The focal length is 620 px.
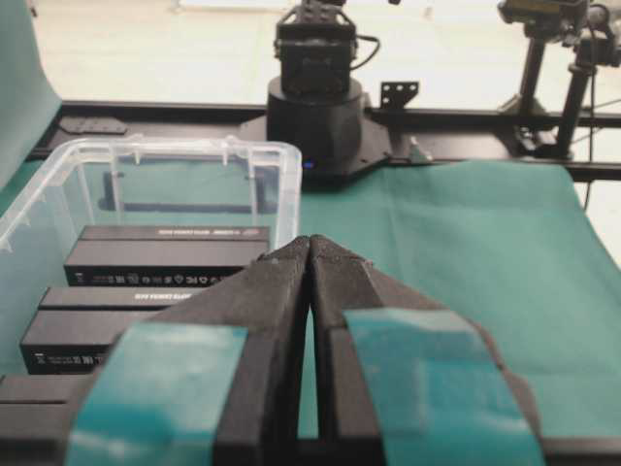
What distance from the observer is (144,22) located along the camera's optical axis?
3373 millimetres

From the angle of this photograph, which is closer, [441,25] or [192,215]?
[192,215]

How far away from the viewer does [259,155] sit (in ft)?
1.670

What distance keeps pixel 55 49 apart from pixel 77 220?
2.821 metres

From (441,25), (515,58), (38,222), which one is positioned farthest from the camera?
(441,25)

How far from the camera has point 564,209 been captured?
0.717 m

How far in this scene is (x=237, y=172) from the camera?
0.520 m

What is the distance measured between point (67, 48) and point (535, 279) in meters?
2.906

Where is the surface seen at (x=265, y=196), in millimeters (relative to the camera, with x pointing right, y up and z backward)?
(-30, 27, -525)

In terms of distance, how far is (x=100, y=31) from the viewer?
3235 millimetres

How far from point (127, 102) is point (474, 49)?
2.507m

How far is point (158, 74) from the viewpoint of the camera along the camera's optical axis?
8.959ft

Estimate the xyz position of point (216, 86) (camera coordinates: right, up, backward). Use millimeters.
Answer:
(-353, 601, -2616)

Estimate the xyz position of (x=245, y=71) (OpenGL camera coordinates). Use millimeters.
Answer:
(-248, 706, -2773)

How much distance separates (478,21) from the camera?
136.81 inches

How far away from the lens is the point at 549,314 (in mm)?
108

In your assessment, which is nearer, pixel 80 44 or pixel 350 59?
pixel 350 59

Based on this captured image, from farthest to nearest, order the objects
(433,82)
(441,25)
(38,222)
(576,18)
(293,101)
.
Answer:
(441,25)
(433,82)
(293,101)
(576,18)
(38,222)

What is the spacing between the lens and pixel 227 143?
20.09 inches

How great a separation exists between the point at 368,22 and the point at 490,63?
82.6 centimetres

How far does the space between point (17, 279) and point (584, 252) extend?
549 mm

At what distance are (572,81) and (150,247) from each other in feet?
1.881
